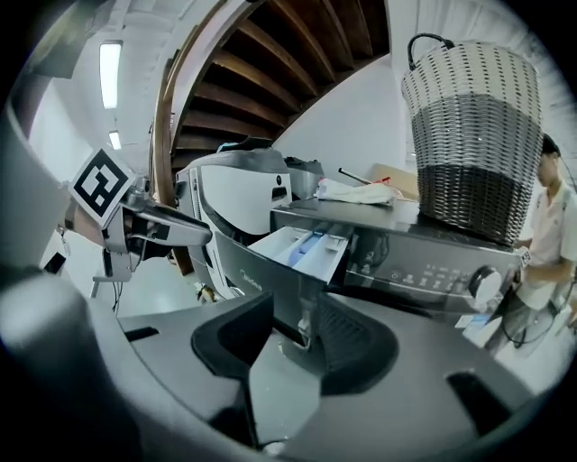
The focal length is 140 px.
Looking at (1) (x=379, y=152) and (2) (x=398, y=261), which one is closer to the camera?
(2) (x=398, y=261)

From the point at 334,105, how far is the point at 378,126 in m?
0.560

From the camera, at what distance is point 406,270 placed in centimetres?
18.2

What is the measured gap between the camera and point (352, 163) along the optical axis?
139.7cm

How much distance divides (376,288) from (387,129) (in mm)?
1704

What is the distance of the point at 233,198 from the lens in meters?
0.543

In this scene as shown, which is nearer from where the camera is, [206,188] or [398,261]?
[398,261]

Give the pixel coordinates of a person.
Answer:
(544,234)

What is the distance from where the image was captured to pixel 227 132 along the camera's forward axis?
118.0 cm

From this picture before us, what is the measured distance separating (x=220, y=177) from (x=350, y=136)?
1477 millimetres

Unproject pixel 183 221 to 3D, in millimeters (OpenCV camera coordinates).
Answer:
(-147, -9, 155)

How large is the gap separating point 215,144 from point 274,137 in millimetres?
800

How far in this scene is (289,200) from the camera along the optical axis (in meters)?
0.858

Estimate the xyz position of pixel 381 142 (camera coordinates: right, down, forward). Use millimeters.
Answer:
(975, -936, 1171)

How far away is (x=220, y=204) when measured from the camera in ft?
1.816

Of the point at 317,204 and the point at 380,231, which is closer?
the point at 380,231

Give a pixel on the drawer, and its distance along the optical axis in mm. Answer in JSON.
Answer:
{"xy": [302, 248], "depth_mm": 259}

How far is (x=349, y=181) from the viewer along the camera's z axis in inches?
58.76

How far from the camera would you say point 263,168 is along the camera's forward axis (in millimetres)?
596
